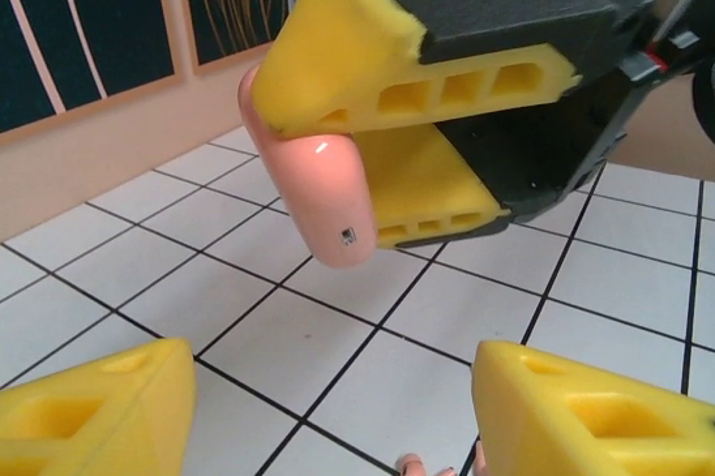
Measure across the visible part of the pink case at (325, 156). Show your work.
Physical span ≈ 2.0 cm
Opposite edges: (274, 182), (354, 142)
Span in the image = √((354 - 274)² + (182 - 142)²) = 89 px
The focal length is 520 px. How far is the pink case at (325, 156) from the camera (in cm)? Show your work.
Distance = focal length × physical span / span in the image = 520 × 2.0 / 89 = 11.7 cm
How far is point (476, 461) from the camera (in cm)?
29.7
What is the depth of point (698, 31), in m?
0.132
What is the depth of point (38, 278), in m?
0.483
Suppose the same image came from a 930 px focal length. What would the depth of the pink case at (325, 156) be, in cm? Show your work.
Distance = focal length × physical span / span in the image = 930 × 2.0 / 89 = 20.9 cm
